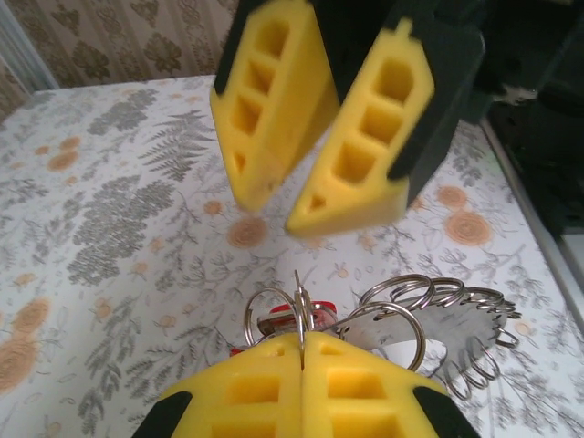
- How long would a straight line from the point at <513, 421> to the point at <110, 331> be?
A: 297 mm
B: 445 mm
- A
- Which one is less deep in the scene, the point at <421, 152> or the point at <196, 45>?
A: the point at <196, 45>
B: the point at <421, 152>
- B
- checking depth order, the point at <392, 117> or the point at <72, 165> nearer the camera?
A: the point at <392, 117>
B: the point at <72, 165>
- A
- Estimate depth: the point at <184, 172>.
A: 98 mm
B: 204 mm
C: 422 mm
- C
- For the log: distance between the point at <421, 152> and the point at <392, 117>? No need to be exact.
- 12 mm
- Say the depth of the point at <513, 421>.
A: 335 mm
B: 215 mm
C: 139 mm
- B
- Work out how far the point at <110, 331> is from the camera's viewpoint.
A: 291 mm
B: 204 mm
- A
